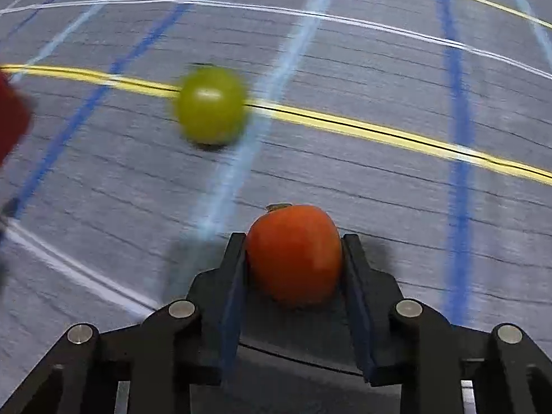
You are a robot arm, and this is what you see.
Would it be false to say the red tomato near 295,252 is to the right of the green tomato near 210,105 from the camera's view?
no
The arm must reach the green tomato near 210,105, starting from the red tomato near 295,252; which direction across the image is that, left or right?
left
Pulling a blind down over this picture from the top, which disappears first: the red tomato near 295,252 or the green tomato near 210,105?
the green tomato
